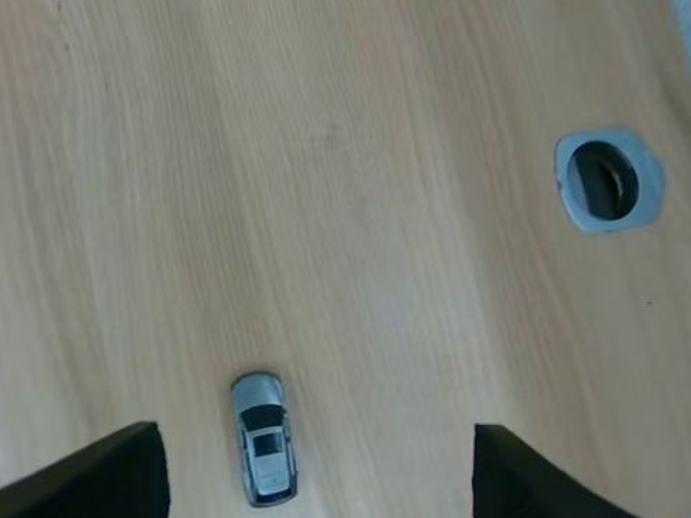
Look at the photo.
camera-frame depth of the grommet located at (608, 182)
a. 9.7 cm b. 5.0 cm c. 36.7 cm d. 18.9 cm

c

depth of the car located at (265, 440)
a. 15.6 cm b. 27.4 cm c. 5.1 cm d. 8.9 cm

b

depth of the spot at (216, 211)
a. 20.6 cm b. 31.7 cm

b

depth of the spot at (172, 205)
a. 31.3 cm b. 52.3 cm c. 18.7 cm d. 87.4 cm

a

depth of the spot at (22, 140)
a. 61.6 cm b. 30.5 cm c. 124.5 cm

b

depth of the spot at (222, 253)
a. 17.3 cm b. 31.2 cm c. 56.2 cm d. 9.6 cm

b

